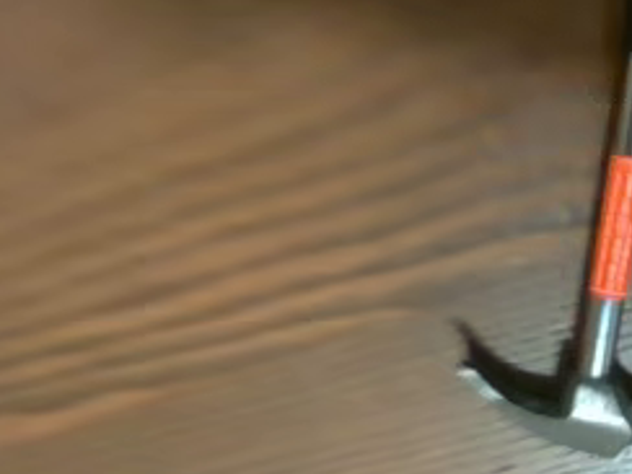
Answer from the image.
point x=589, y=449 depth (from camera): 22.0 cm
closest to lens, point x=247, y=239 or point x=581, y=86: point x=581, y=86
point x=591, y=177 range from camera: 21.0 cm
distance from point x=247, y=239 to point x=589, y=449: 11.1 cm
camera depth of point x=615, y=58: 20.4 cm
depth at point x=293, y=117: 23.2 cm
